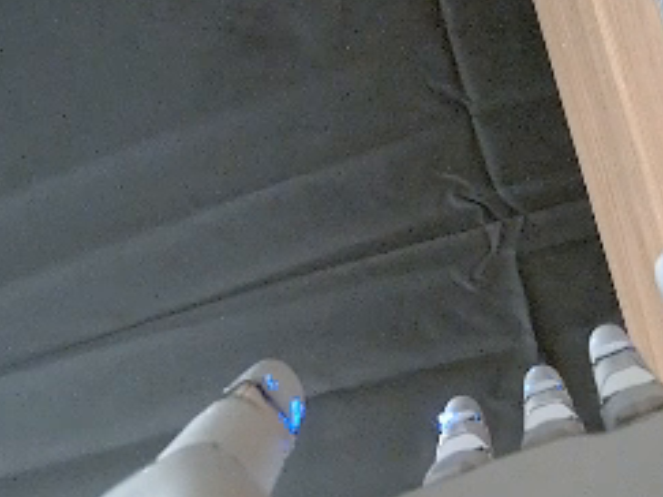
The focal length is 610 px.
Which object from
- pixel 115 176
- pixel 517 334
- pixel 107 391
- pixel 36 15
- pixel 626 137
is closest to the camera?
pixel 626 137

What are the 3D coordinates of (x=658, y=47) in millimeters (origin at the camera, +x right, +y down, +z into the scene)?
(151, -85, 261)

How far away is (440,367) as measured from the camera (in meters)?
0.51

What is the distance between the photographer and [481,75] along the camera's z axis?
576 mm

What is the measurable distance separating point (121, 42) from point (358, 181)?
29.5 cm

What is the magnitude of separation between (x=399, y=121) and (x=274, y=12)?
0.575ft

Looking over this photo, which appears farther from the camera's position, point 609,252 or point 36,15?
point 36,15

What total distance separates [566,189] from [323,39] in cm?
27.8

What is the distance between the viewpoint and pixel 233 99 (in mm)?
639

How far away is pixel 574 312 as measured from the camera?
49.0 cm

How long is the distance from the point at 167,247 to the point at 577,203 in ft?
1.25

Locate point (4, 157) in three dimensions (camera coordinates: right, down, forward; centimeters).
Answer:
(-31.6, -8.1, 69.4)

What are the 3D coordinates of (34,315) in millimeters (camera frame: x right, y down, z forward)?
(-268, 60, 631)

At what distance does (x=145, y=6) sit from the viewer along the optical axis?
27.54 inches

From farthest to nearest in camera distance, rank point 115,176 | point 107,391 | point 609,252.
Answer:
point 115,176, point 107,391, point 609,252

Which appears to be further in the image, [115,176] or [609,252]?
[115,176]

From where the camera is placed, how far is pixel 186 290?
1.949 ft

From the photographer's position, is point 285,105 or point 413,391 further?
point 285,105

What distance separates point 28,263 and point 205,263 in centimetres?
17.8

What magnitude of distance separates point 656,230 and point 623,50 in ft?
0.31

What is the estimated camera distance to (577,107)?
17.84 inches

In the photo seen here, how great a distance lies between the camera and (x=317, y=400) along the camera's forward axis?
0.53m

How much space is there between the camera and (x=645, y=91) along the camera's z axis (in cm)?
29.0
